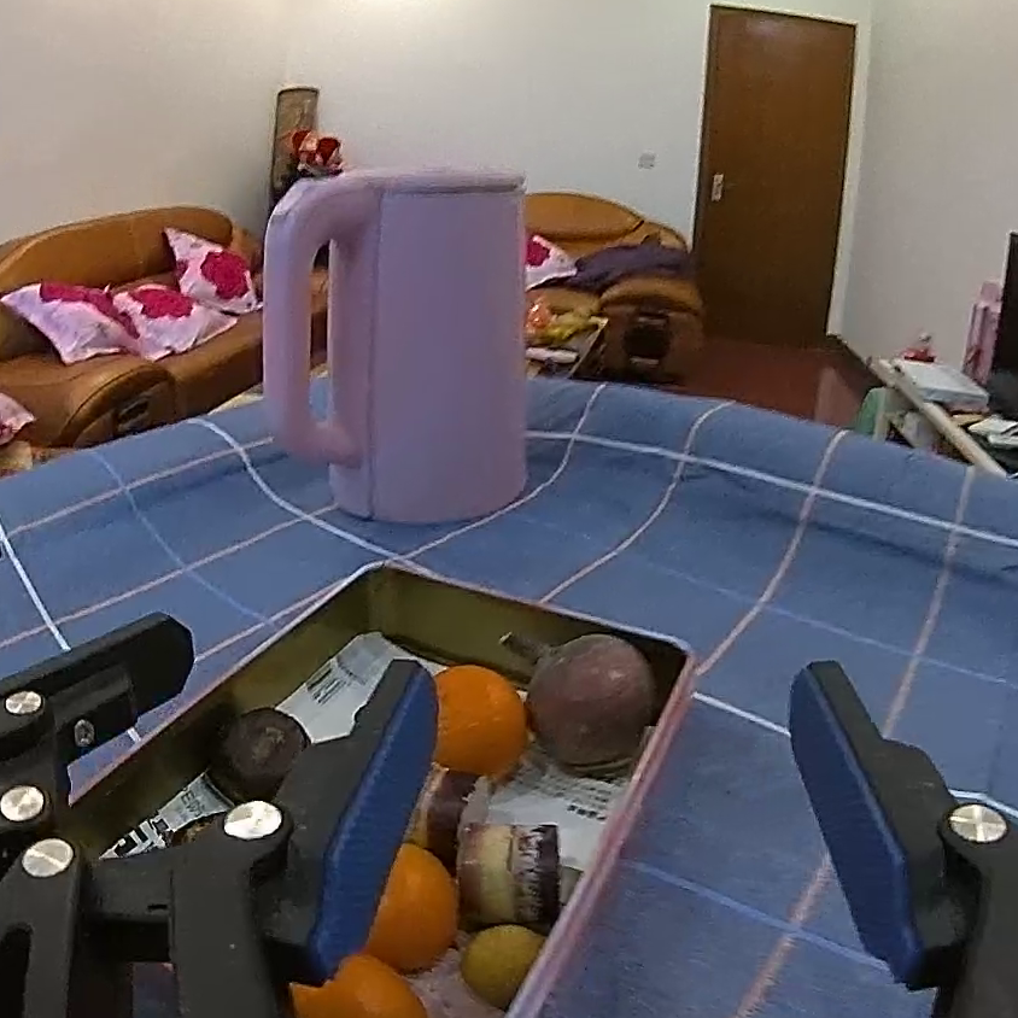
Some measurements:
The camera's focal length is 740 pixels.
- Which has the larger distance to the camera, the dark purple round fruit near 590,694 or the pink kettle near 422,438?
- The pink kettle.
